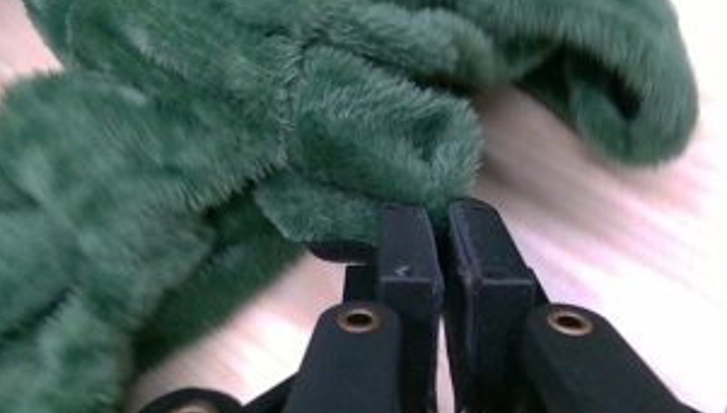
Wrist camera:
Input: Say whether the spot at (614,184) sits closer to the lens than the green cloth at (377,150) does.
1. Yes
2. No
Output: 2. No
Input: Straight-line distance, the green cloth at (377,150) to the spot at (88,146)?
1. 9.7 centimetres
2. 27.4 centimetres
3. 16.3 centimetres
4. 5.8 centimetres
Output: 4. 5.8 centimetres
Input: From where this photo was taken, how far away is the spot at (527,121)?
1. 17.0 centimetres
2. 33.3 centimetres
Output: 1. 17.0 centimetres
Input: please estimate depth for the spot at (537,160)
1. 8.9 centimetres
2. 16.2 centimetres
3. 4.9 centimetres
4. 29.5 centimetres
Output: 2. 16.2 centimetres
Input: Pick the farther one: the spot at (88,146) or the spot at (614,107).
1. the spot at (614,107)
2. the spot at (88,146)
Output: 1. the spot at (614,107)
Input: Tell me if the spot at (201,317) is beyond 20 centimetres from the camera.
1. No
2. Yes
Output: 1. No
